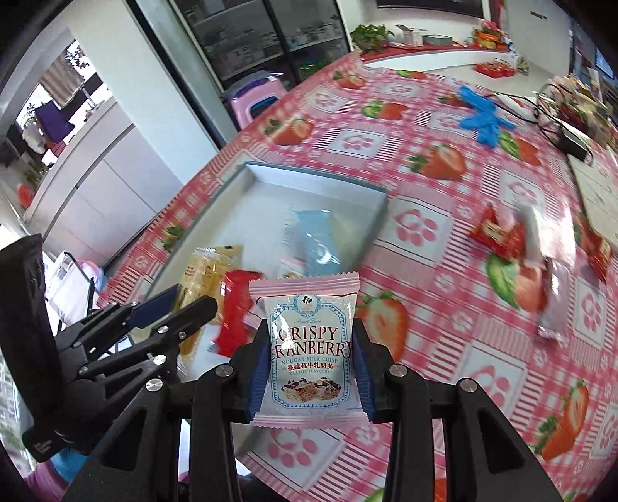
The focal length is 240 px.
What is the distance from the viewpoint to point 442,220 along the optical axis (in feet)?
0.712

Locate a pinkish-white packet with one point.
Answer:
[552,301]

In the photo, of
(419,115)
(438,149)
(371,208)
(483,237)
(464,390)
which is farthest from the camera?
(419,115)

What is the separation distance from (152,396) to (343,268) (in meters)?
0.185

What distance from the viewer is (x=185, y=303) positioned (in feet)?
0.567

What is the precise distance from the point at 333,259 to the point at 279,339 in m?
0.120

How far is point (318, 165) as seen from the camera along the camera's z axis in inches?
11.94

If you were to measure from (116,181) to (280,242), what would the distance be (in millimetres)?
1312

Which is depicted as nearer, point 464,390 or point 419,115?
point 464,390

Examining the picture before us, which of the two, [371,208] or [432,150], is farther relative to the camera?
[432,150]

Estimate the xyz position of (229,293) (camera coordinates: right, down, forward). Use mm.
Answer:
(-77, 28, 214)

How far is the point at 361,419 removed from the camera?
9.4 centimetres

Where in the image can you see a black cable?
(549, 112)

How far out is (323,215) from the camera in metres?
0.245

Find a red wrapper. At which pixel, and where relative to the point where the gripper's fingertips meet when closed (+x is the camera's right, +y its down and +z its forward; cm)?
(234, 309), offset (-7.1, 0.5, 7.8)

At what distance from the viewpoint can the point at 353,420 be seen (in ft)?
0.309

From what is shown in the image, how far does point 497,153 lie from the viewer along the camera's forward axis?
237mm

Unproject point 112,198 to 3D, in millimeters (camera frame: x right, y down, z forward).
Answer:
(-1136, -376, 976)

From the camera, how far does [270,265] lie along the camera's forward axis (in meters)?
0.243

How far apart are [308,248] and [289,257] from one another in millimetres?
24
